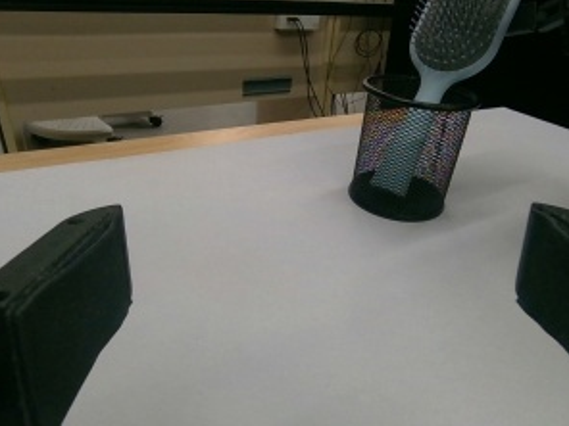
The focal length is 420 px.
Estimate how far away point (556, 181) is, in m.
0.43
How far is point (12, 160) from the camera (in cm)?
43.2
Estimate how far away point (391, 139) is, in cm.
31.5
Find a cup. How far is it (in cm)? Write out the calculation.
Location: (414, 131)
Edges: (361, 142), (456, 156)
Size in the image = sqrt((456 - 361)**2 + (156 - 142)**2) = 96 px
Actual size ~ 7.3 cm
Distance from the camera = focal length * actual size / size in the image = 420 * 7.3 / 96 = 31.9 cm
